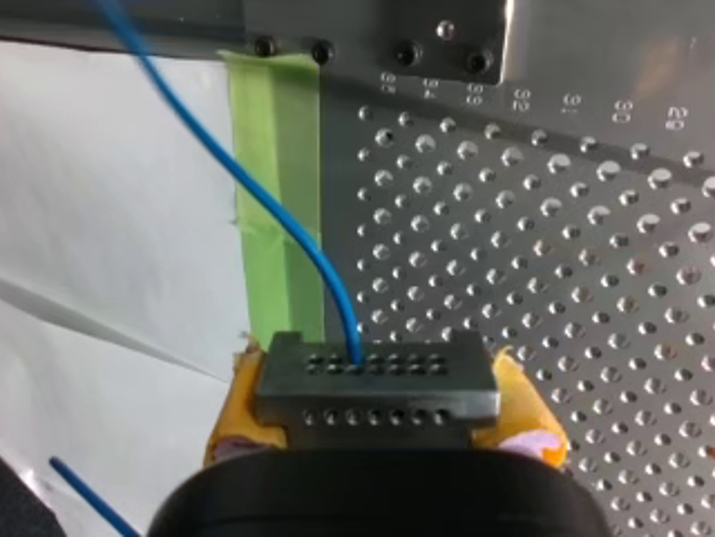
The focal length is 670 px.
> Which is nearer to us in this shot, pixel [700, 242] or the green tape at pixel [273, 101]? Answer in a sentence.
Pixel [700, 242] and the green tape at pixel [273, 101] differ in depth, and the closer of them is pixel [700, 242].
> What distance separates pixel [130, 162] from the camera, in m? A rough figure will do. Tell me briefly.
The z-distance from the camera to pixel [130, 162] is 0.39 m.
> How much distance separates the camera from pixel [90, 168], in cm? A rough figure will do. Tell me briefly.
The range from the camera to pixel [90, 168] is 41 cm.
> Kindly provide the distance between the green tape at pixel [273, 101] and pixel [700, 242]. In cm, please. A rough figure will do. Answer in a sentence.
The vector from the green tape at pixel [273, 101] to pixel [700, 242] has a length of 20 cm.
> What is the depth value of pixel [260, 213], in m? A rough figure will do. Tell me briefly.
The range from the camera to pixel [260, 213] is 0.37 m.
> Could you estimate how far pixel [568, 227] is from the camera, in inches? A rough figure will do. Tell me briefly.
Pixel [568, 227] lies at roughly 12 in from the camera.
